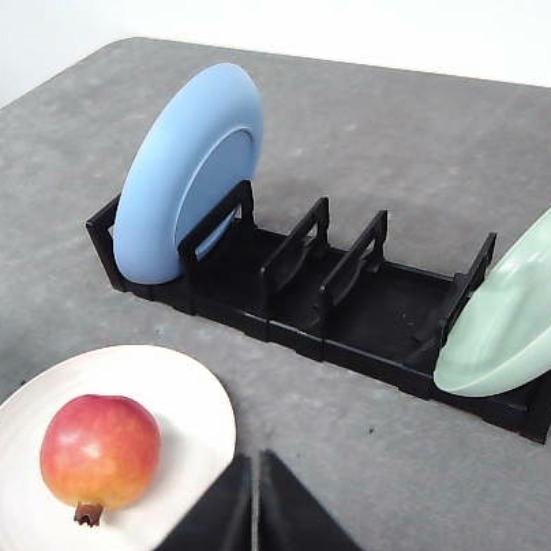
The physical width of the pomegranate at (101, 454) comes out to 80 mm.
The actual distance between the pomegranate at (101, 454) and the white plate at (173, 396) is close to 107 mm.
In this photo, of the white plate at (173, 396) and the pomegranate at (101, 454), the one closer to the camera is the pomegranate.
